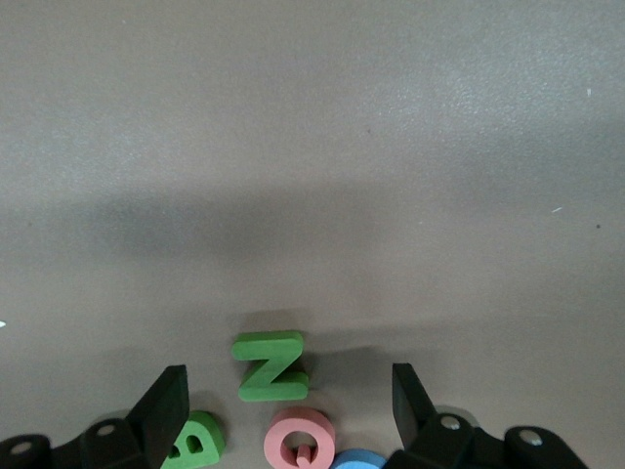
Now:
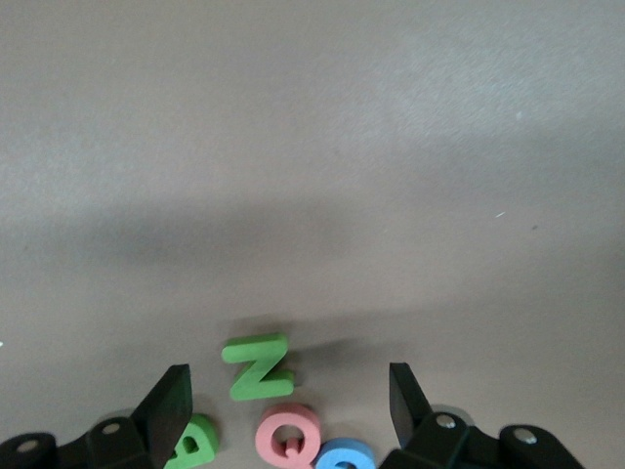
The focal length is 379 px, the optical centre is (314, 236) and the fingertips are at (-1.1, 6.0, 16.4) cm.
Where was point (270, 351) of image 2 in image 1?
[284, 350]
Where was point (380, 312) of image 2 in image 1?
[409, 314]
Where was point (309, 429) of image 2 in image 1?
[322, 437]
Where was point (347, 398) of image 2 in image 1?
[366, 406]
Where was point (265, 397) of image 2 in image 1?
[276, 399]
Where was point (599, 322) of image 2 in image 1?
out of view
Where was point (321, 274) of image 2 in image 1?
[345, 267]
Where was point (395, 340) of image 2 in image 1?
[424, 347]
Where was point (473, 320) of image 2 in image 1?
[515, 330]
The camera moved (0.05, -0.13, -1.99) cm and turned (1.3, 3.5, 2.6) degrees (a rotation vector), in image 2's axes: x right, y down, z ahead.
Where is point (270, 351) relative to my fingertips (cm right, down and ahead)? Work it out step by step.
Same point in image 1: (284, 350)
Lens distortion: small
With the camera's turn undone = (284, 350) rotated by (-1.3, -3.5, -2.6) degrees = (266, 362)
Parallax in y = 362 - 351 = 11 px
Pixels from centre = 362 - 236 = 126 px
Depth = (focal length * move down - pixels from centre * move ahead) / parallax = (379 * (-0.13) - 126 * (-1.99)) / 11 = (-49.27 - (-250.74)) / 11 = 201.47 / 11 = 18.3 cm
Right of the camera = (x - centre x) * depth / focal length = (270 - 314) * 18.3 / 379 = -2.1 cm
Down from the camera = (y - centre y) * depth / focal length = (351 - 236) * 18.3 / 379 = 5.6 cm
From the fingertips = (right, down, depth) - fingertips = (-2.1, 5.6, 18.3) - (-1.1, 6.0, 16.4) = (-1.0, -0.4, 1.9) cm
Between the fingers? no
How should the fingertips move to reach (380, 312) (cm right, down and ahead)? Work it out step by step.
Same point in image 1: (409, 314)
Lens distortion: small
With the camera's turn undone = (409, 314) rotated by (-1.3, -3.5, -2.6) degrees = (389, 318)
Parallax in x = 389 - 380 = 9 px, too small to triangulate
Depth by eye: about 18.5 cm
Right of the camera = (x - centre x) * depth / focal length = (380 - 314) * 18.5 / 379 = 3.2 cm
Down from the camera = (y - centre y) * depth / focal length = (312 - 236) * 18.5 / 379 = 3.7 cm
From the fingertips = (right, down, depth) - fingertips = (3.2, 3.7, 18.5) - (-1.1, 6.0, 16.4) = (4.3, -2.3, 2.1) cm
Between the fingers? no
